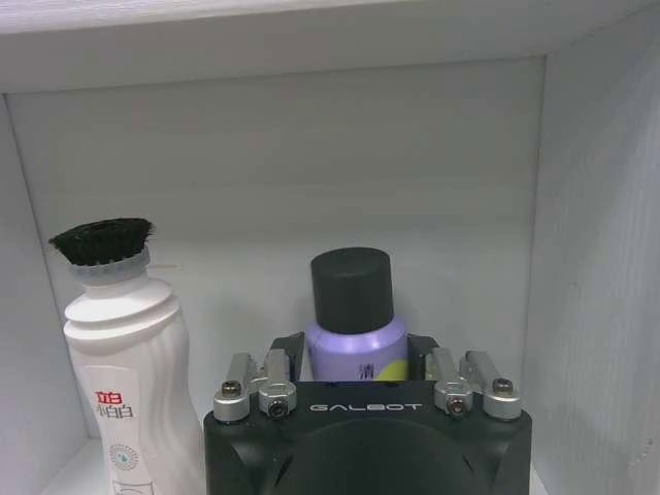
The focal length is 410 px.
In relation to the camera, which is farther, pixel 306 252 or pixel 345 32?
pixel 306 252

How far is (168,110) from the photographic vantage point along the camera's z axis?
199mm

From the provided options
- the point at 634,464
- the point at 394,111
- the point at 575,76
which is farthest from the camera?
the point at 394,111

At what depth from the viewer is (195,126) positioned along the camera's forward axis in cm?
20.1

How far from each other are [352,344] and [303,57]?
0.391 ft

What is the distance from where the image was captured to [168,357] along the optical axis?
15.3 centimetres

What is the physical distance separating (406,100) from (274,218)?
0.09 m

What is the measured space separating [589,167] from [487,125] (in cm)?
5.7

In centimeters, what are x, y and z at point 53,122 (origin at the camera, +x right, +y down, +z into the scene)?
(-14.4, -6.8, 20.3)

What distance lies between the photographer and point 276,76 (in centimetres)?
19.1

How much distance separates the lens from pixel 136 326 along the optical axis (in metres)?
0.15

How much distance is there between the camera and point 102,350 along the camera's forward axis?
14.4 cm

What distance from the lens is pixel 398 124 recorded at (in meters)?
0.20

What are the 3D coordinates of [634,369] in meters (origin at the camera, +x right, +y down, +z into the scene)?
(0.094, 0.036, 0.125)

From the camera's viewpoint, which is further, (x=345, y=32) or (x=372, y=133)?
(x=372, y=133)

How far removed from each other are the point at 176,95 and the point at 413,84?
0.12m

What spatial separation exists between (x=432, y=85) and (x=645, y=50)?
0.09 meters

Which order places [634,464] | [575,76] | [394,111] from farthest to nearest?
[394,111] → [575,76] → [634,464]

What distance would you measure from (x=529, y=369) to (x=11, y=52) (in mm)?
259

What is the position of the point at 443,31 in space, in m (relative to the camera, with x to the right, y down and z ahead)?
(0.038, -0.077, 0.136)

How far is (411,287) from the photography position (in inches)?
8.44

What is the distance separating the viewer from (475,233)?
205mm

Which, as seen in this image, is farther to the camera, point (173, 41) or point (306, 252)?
point (306, 252)
